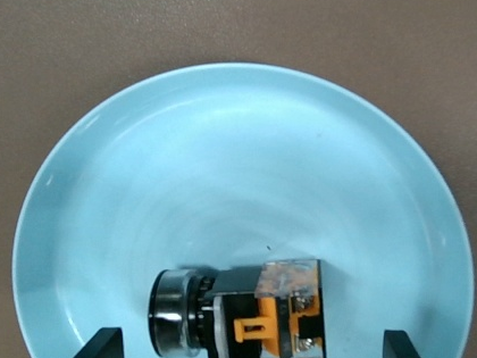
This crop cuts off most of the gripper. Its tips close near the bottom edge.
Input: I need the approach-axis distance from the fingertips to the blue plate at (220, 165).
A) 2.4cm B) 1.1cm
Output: A
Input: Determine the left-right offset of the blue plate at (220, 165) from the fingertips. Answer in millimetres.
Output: Left by 14mm
